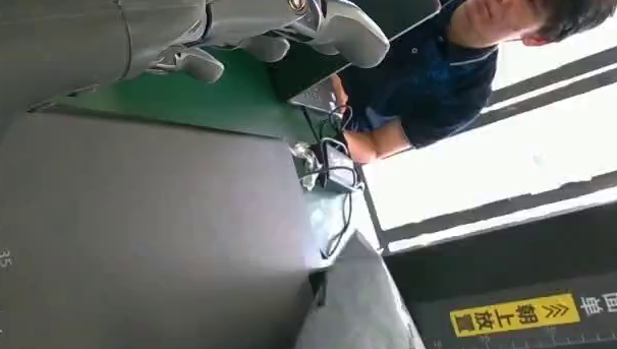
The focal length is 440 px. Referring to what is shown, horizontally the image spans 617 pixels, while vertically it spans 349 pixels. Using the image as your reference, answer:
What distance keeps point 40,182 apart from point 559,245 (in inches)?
13.57

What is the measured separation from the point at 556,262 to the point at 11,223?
35.0cm

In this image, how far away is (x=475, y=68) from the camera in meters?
0.862

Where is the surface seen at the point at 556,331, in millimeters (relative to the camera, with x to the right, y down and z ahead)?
(179, 114, 331)

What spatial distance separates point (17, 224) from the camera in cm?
18.7

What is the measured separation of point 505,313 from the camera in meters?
0.345

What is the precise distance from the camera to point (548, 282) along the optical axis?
0.335m

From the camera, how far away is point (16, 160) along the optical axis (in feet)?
0.642

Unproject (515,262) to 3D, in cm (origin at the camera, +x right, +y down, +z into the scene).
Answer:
(15.7, 6.7, 34.5)

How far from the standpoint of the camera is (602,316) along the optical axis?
0.321 m

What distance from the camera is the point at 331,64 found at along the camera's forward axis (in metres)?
0.519

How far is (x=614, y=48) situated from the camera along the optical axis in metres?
2.309

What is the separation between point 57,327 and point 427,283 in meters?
0.277

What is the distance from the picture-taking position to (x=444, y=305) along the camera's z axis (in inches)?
14.27

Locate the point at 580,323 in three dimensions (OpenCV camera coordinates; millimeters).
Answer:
(193, 106, 326)

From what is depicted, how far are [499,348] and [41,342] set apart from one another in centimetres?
31.3
